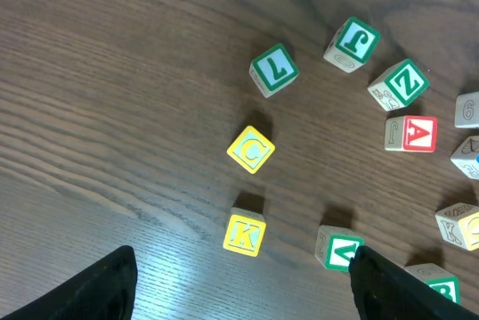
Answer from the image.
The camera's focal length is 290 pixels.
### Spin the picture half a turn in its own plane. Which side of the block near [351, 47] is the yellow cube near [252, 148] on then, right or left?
right

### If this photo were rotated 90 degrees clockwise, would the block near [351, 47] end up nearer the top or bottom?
bottom

